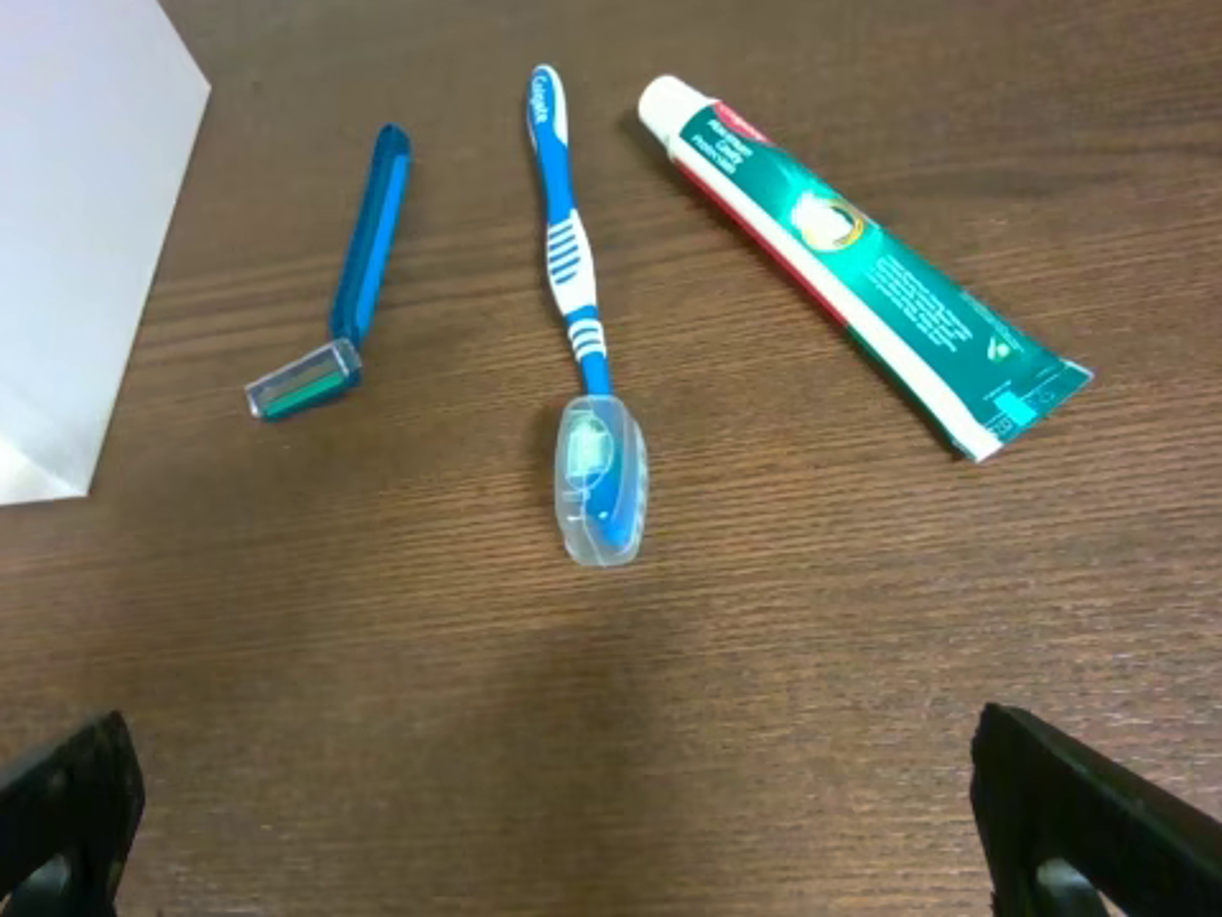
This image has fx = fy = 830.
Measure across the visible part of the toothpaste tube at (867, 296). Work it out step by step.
Real span: about 12.4 cm
Edges: (667, 150), (1038, 420)
Span in pixels = sqrt((1038 - 667)^2 + (420 - 150)^2) = 459 px
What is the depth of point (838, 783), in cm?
16.4
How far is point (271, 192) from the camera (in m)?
0.297
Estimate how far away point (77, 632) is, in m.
0.220
